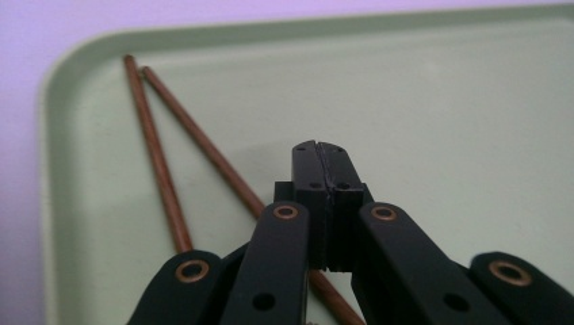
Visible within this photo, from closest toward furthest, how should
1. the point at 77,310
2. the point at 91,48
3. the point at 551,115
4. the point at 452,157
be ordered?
1. the point at 77,310
2. the point at 91,48
3. the point at 452,157
4. the point at 551,115

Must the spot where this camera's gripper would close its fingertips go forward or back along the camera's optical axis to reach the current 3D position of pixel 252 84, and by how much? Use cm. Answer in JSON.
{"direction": "forward", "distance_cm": 2.8}

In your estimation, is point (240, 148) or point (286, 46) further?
point (286, 46)

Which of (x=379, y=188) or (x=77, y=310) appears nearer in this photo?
(x=77, y=310)

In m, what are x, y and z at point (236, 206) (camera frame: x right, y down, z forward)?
(-0.020, 0.017, 0.114)

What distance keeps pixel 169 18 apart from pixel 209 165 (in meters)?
0.085

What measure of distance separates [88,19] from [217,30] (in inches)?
2.40

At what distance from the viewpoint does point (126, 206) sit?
106mm

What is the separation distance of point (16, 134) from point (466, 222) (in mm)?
187

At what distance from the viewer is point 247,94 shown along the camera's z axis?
0.449 ft

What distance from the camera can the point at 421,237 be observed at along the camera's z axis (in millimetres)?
63

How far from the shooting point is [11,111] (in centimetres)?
11.2

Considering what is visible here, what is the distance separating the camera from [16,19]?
13.0cm

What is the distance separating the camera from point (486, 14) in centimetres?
19.8

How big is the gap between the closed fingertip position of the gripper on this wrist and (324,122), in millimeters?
35

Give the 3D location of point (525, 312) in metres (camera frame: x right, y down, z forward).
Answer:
(0.039, 0.024, 0.047)

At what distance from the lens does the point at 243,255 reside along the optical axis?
0.065 meters

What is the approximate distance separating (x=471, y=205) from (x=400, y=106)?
59mm

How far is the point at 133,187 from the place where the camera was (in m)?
0.109

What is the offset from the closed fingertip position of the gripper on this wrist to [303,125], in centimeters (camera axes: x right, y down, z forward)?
(-0.2, -1.9, 2.5)

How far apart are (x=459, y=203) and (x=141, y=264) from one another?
0.443 ft

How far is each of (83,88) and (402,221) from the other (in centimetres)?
13.1

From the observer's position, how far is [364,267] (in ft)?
0.239

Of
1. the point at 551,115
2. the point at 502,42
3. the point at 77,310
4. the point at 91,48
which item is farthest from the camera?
the point at 502,42

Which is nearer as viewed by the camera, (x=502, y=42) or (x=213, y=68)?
(x=213, y=68)

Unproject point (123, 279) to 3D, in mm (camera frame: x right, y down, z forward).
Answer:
(-54, 38, 96)

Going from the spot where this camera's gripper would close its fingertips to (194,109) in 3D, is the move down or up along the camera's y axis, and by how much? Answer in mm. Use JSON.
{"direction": "up", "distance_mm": 25}
